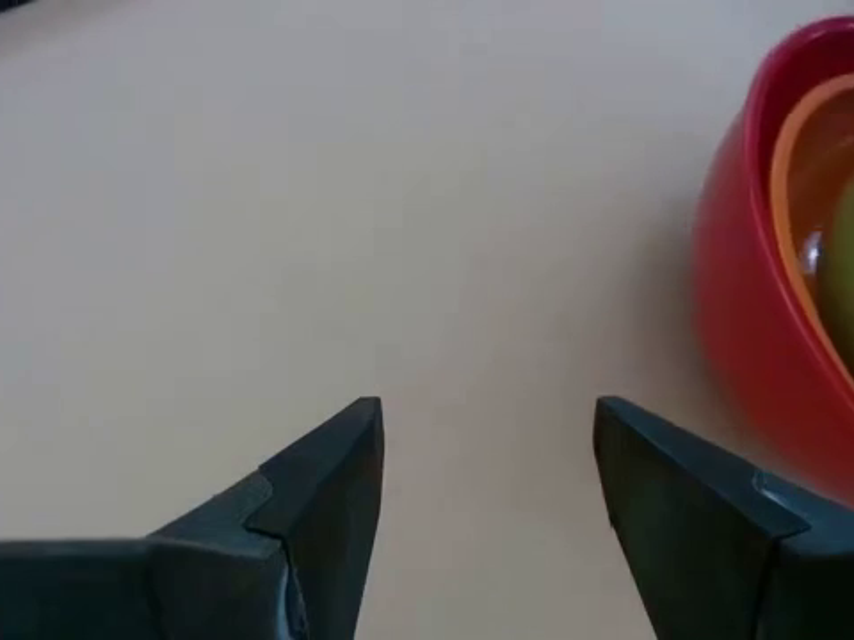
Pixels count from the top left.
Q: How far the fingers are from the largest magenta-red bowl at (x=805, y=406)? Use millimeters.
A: 167
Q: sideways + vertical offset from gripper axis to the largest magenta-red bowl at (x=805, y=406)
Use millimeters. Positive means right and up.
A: (128, -46)
